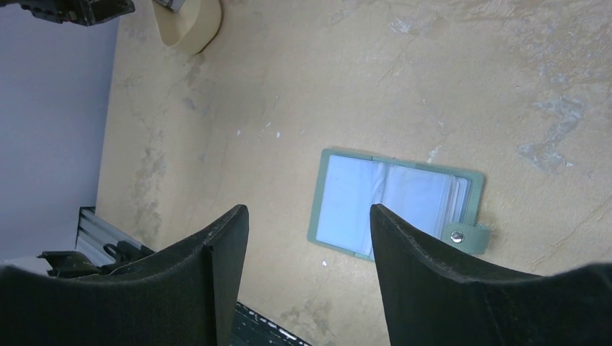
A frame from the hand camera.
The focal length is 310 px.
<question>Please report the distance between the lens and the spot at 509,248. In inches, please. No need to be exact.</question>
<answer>The distance from the camera to the spot at 509,248 is 10 in.</answer>
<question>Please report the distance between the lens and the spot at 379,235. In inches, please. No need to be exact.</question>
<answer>The distance from the camera to the spot at 379,235 is 5 in.</answer>
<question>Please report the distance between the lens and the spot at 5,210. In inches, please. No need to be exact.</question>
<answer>The distance from the camera to the spot at 5,210 is 23 in.</answer>
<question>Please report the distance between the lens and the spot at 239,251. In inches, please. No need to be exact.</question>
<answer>The distance from the camera to the spot at 239,251 is 5 in.</answer>
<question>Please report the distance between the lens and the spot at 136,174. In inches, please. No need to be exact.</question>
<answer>The distance from the camera to the spot at 136,174 is 23 in.</answer>
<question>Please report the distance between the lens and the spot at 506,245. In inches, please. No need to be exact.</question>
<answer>The distance from the camera to the spot at 506,245 is 10 in.</answer>
